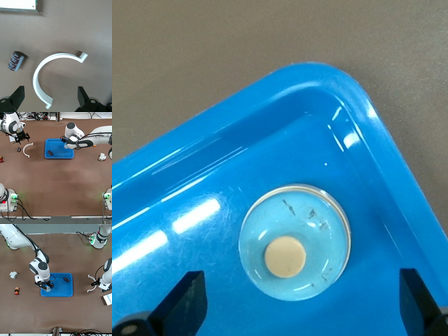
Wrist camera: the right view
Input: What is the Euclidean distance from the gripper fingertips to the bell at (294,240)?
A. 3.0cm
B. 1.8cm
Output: B. 1.8cm
